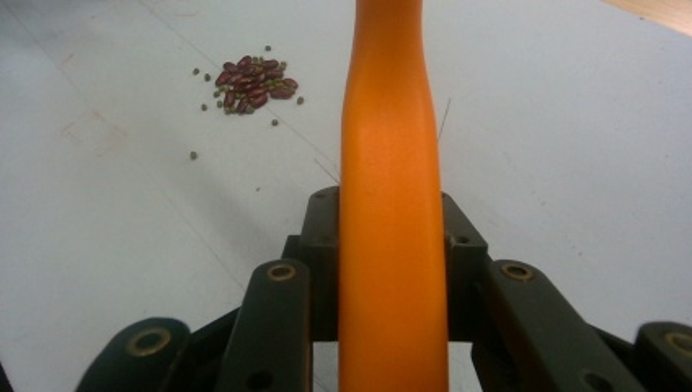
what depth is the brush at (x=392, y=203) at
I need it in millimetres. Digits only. 76
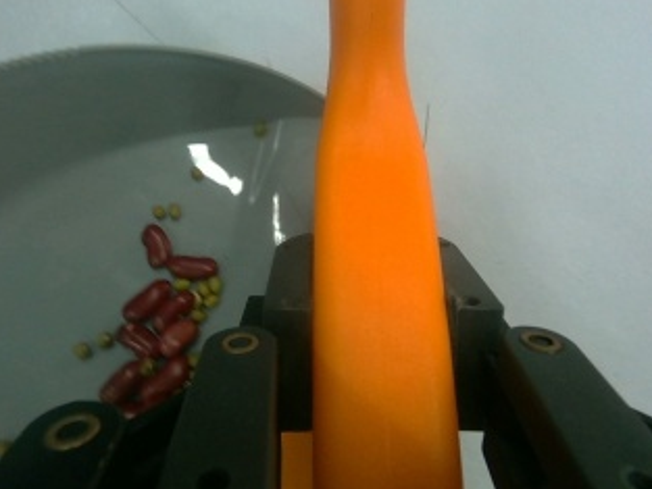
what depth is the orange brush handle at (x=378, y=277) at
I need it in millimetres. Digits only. 78
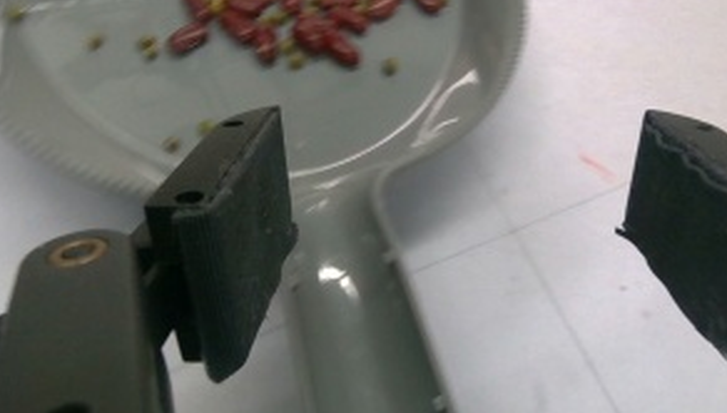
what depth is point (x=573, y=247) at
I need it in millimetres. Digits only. 166
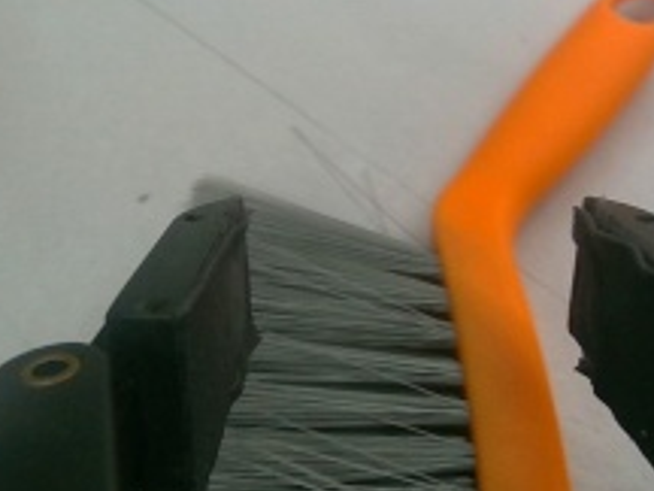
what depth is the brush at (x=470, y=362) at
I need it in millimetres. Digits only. 133
